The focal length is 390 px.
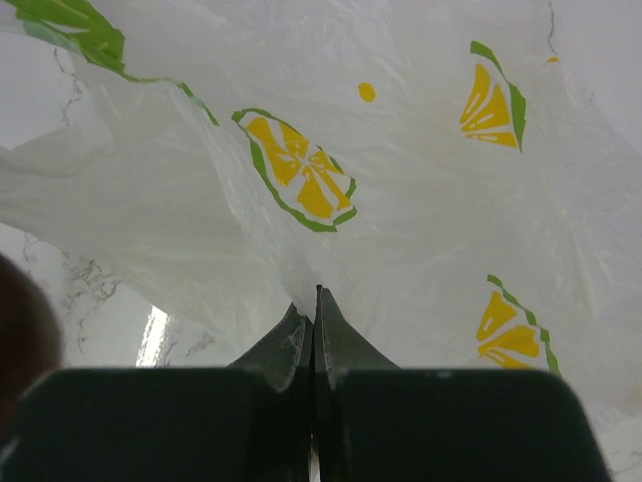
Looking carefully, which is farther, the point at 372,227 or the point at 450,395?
the point at 372,227

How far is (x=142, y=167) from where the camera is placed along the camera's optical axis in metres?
0.275

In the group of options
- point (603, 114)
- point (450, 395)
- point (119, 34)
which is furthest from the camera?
point (603, 114)

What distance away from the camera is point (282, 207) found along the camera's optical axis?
0.285 metres

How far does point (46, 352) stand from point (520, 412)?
33.6 centimetres

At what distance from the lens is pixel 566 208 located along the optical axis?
0.976 feet

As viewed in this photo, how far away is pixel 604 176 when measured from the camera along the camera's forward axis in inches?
11.61

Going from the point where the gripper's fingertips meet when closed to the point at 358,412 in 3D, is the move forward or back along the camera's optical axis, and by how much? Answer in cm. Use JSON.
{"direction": "back", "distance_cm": 11.7}

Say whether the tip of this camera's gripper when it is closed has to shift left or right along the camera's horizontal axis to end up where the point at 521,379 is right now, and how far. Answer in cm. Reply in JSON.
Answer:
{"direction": "right", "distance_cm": 1.9}

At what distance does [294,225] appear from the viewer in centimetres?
28.5

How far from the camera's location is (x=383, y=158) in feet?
0.942

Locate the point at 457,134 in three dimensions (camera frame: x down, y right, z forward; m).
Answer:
(-0.080, 0.103, 0.290)

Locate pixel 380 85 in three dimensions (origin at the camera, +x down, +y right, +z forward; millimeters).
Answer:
(-114, 45, 285)

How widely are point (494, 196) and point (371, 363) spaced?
253 millimetres

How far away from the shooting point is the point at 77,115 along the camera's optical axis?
27.2 centimetres

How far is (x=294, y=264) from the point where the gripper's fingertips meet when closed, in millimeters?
134

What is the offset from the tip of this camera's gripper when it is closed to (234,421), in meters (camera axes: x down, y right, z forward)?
(-0.006, -0.005, -0.117)

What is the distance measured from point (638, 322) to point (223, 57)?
1.224ft

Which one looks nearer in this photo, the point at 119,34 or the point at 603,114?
the point at 119,34

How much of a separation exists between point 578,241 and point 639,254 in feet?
0.150

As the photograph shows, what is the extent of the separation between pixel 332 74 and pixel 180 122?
114mm

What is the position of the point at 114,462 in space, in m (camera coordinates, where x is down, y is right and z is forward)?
(0.017, -0.016, 0.029)

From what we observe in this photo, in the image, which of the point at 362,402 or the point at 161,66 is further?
the point at 161,66

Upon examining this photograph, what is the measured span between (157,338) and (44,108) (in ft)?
0.592

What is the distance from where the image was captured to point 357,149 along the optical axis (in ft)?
0.938

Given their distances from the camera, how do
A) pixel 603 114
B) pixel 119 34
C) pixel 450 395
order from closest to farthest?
pixel 450 395
pixel 119 34
pixel 603 114

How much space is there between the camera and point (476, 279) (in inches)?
11.76
